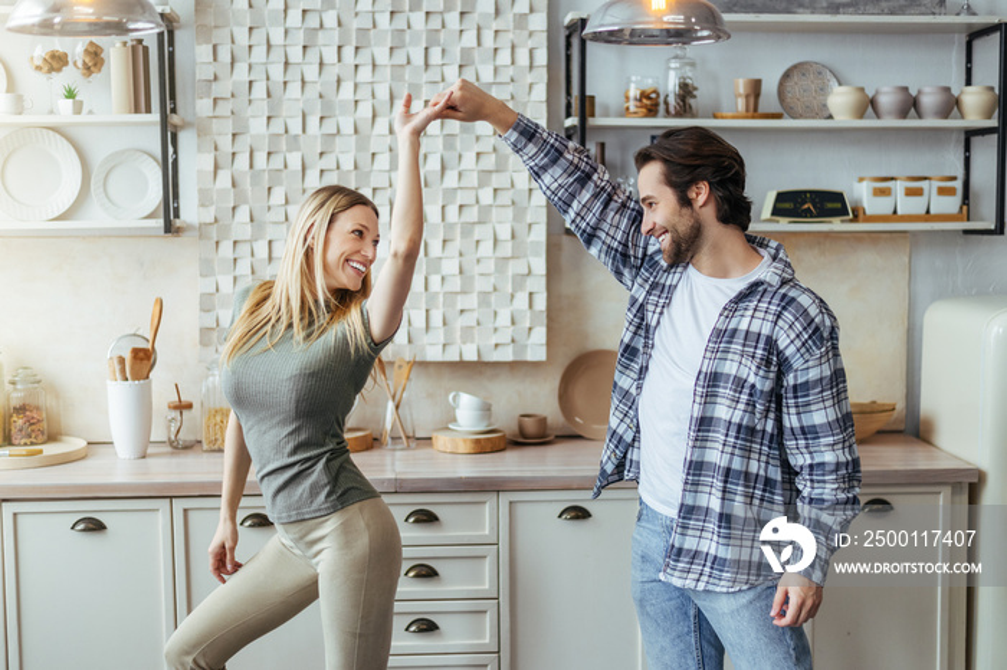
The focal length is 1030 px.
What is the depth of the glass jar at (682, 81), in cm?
322.5
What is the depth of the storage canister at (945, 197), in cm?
329.1
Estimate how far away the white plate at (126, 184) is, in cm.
327.5
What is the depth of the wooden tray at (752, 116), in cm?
320.5
